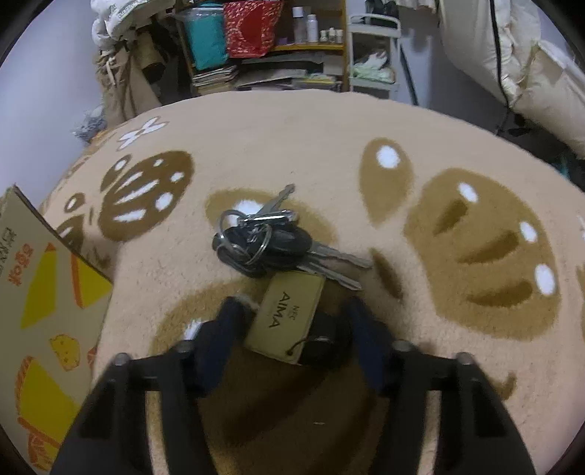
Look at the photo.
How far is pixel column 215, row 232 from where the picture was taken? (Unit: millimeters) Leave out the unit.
146
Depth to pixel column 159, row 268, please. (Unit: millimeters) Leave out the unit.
133
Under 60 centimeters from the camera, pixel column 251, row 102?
yes
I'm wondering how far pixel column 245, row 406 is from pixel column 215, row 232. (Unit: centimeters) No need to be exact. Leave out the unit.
11
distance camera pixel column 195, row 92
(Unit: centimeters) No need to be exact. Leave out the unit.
85
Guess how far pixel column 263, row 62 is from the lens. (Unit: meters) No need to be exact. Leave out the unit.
0.78
